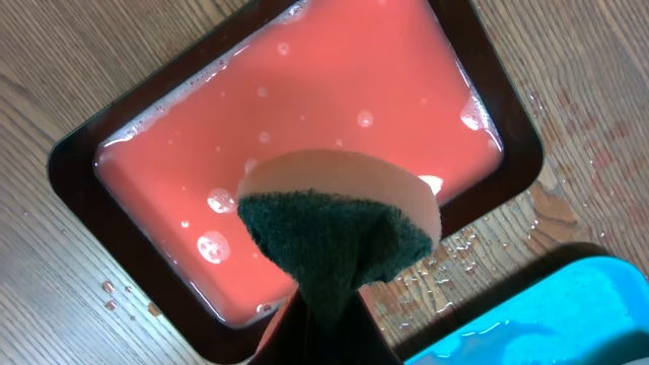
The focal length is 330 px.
Q1. For my depth test, please say which of point (336, 298) and point (267, 79) is the farther object.
A1. point (267, 79)

Q2. Depth of point (366, 120) from the viewer in cm?
A2. 23.3 cm

Q3. Please tell me the depth of point (160, 60) as seen from the camera. Give it in cm.
A3. 22.6 cm

